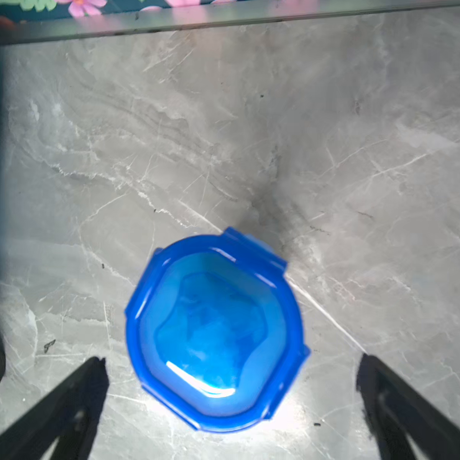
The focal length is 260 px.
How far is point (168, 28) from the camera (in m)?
0.288
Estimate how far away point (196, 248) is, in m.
0.121
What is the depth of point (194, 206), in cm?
27.5
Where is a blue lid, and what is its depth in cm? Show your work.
Pixel: (217, 349)
Opposite edges: (130, 354), (299, 312)
Apparent size = √((299 - 130)² + (354 - 312)²) = 174 px
True size ≈ 8.4 cm
Distance from the camera = focal length × true size / apparent size = 260 × 8.4 / 174 = 12.6 cm
